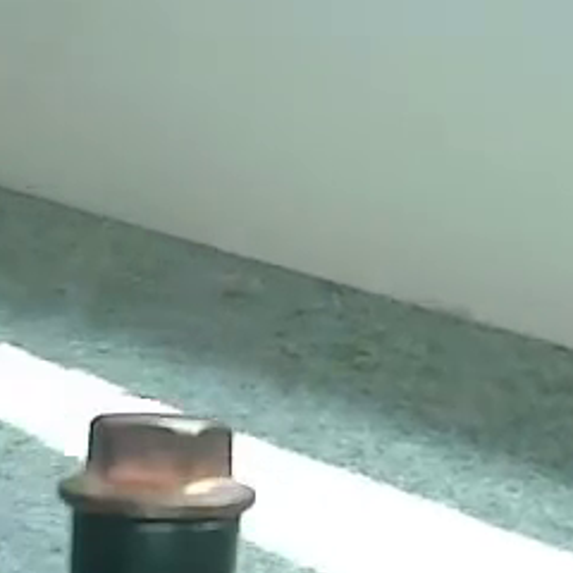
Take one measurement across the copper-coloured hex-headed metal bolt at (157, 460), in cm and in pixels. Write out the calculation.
True size ≈ 1.2 cm
Endpoints: (157, 414), (157, 519)
Apparent size = 519 − 414 = 105 px
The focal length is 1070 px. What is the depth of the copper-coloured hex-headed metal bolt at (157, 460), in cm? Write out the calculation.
Depth = focal length × true size / apparent size = 1070 × 1.2 / 105 = 12.2 cm
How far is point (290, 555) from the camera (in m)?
0.34
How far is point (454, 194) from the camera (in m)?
0.47
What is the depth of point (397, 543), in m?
0.35
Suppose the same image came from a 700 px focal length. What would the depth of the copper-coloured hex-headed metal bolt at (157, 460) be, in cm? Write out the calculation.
Depth = focal length × true size / apparent size = 700 × 1.2 / 105 = 8.0 cm
